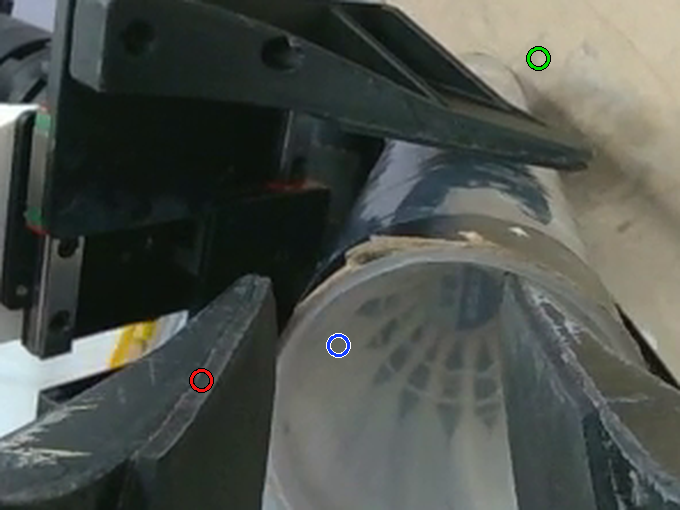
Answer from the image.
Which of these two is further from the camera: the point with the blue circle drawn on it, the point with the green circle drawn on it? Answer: The point with the green circle drawn on it.
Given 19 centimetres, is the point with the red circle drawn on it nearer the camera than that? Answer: Yes.
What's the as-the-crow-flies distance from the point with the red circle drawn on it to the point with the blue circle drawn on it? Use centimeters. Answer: 7.0 centimetres.
